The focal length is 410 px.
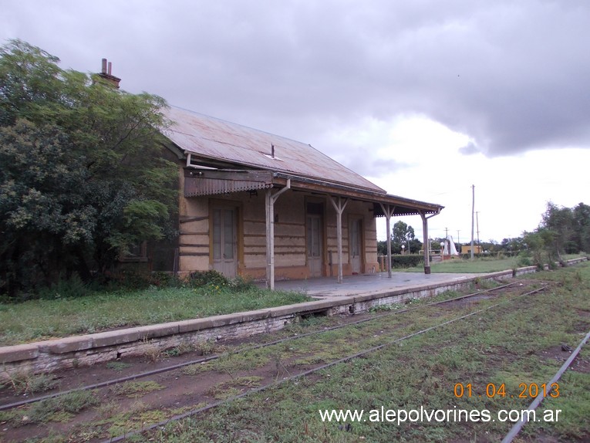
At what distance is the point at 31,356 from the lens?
5.12 metres

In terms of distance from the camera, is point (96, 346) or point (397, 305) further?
point (397, 305)

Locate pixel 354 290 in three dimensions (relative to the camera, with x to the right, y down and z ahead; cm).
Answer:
(168, 196, 1173)

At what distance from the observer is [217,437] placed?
3.45 metres

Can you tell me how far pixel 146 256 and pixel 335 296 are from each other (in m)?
6.25

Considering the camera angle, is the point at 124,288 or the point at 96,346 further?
the point at 124,288

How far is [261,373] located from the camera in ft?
17.3

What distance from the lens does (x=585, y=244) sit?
54.7 metres

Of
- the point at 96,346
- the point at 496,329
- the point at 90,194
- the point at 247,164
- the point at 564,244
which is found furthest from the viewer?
the point at 564,244

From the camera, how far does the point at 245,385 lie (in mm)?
4773

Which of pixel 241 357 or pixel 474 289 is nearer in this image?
pixel 241 357

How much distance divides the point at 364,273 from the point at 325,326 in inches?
459

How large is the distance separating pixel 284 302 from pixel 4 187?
6.19 m

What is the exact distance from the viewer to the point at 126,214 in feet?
32.2

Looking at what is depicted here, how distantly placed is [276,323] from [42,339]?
406 centimetres

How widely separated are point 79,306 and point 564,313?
10.6 m

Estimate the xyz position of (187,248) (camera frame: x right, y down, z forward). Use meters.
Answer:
(-3.16, 0.81, 12.18)

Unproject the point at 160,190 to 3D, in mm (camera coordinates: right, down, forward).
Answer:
(-3553, -823, 10879)

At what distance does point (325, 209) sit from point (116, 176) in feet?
29.5

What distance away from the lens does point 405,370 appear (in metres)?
5.11

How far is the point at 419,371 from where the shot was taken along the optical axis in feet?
16.5

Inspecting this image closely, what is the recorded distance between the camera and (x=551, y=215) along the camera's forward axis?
2949 cm

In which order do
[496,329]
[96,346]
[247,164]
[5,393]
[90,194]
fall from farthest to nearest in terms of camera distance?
1. [247,164]
2. [90,194]
3. [496,329]
4. [96,346]
5. [5,393]
